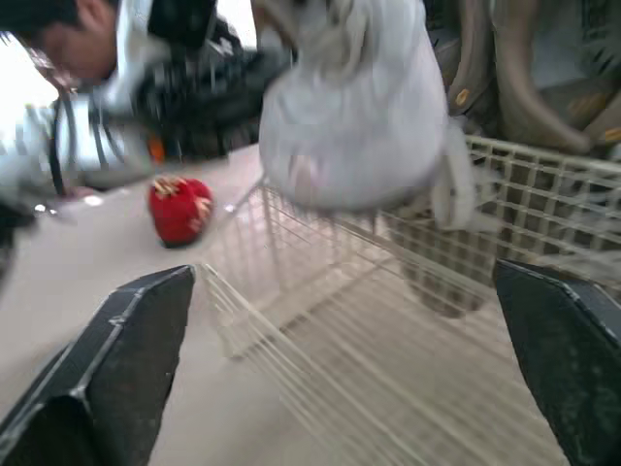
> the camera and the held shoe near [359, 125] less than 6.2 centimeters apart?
no
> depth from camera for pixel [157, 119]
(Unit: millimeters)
208 millimeters
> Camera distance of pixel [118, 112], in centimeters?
21.4 centimeters
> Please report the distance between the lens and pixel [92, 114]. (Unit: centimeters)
24.3 centimeters
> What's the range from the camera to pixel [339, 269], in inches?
16.3 inches
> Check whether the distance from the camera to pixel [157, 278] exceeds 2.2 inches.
yes
